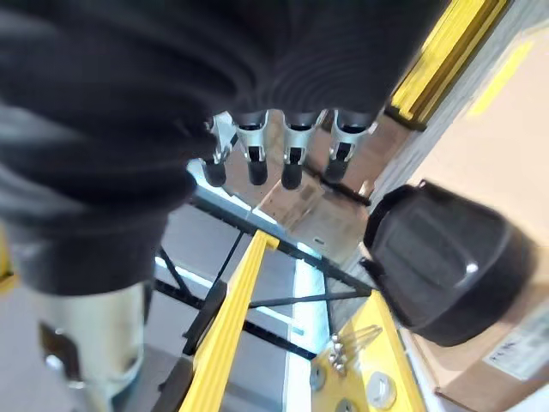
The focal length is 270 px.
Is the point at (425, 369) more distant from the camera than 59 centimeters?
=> no
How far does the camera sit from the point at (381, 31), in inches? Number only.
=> 2.6
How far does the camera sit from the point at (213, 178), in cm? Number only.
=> 19.3
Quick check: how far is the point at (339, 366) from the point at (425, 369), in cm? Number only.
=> 60.1
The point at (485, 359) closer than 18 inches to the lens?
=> yes
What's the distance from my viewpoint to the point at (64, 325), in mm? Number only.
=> 96
